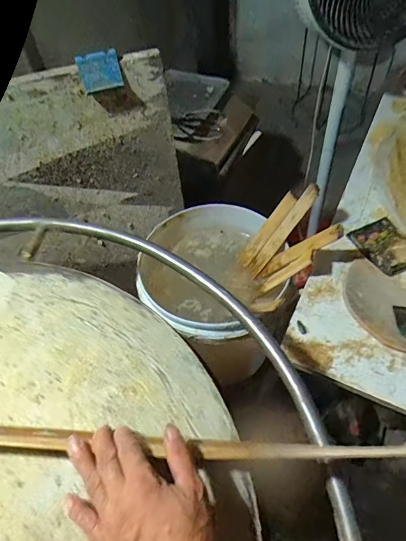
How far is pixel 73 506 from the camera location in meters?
0.350

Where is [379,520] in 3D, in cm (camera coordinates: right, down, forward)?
(46.5, 65.9, 107.3)

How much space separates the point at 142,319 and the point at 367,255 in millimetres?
458

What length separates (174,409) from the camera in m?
0.417

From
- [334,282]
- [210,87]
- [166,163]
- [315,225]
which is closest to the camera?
[334,282]

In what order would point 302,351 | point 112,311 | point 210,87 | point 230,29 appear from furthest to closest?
1. point 230,29
2. point 210,87
3. point 302,351
4. point 112,311

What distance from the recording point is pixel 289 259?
73.4cm

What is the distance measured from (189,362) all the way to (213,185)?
81.6 centimetres

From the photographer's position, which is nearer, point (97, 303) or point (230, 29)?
point (97, 303)

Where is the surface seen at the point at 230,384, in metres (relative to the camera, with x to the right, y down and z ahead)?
(0.062, 0.262, 0.936)

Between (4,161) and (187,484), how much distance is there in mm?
646

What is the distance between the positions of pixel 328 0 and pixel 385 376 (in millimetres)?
669

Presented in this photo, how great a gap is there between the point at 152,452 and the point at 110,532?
0.071 metres

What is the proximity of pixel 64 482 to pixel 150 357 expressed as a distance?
0.143m

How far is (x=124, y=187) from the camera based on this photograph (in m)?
0.849

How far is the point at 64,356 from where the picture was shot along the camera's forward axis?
17.95 inches

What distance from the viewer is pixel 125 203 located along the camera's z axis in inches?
34.61

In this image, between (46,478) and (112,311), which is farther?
(112,311)

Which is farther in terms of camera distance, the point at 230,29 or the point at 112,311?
the point at 230,29

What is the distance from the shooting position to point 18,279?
1.710 feet

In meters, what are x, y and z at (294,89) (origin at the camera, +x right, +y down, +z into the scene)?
(0.553, -1.092, 2.457)

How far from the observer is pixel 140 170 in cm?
83.3

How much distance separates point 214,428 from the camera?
0.405 metres
